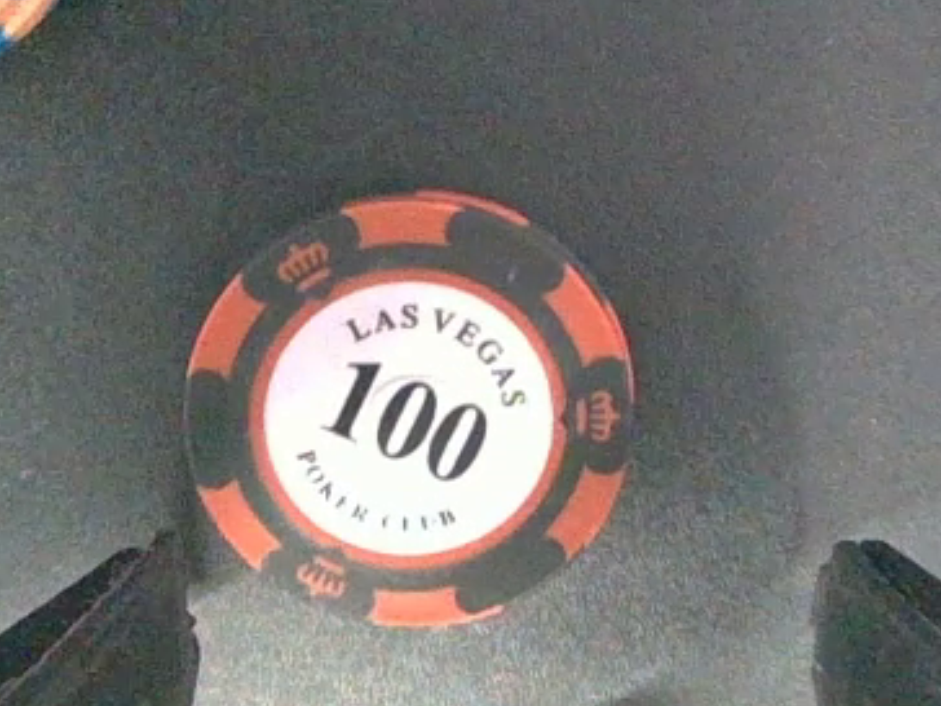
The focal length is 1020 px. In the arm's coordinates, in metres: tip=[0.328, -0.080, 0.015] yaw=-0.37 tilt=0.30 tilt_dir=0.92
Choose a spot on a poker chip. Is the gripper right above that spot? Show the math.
Poker chip: at (414, 386)
Going straight down, the gripper lands at: (504, 598)
Offset right in the picture ≈ -0.007 m
Offset up in the picture ≈ 0.022 m
Picture right, in the arm's axes = (cos(yaw), sin(yaw)) = (cos(-0.37), sin(-0.37)) = (0.932, -0.362)
Picture up, in the arm's axes = (-sin(yaw), cos(yaw)) = (0.362, 0.932)
Move = offset right * picture right + offset up * picture up = -0.007 * (0.932, -0.362) + 0.022 * (0.362, 0.932) = (0.001, 0.023) m
Goal = tip + move = (0.328, -0.080) + (0.001, 0.023) = (0.329, -0.057) m
Length of the move = sqrt(0.001^2 + 0.023^2) = 0.023 m
Lined up (within 0.02 m)? 0.023 >= 0.02, so no
